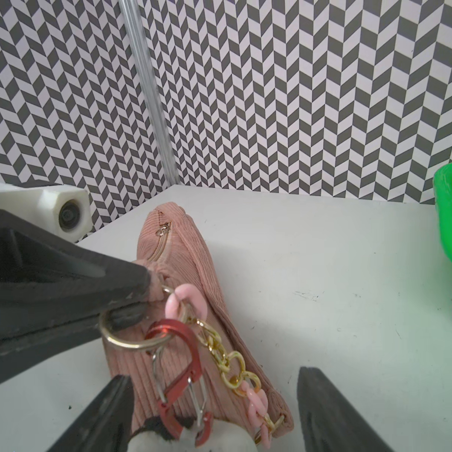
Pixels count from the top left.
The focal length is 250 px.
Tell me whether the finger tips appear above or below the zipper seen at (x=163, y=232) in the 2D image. below
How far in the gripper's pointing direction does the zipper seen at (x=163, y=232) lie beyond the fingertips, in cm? 17.8 centimetres
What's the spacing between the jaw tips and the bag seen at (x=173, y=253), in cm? 15.7 centimetres
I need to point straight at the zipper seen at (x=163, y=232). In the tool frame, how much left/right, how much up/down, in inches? 1.4 inches left / 1.2 inches down
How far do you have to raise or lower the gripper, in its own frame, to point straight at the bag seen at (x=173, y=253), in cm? 3.7 centimetres down
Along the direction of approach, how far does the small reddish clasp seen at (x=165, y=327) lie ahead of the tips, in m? 0.013 metres
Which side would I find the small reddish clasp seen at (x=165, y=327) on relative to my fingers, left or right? left
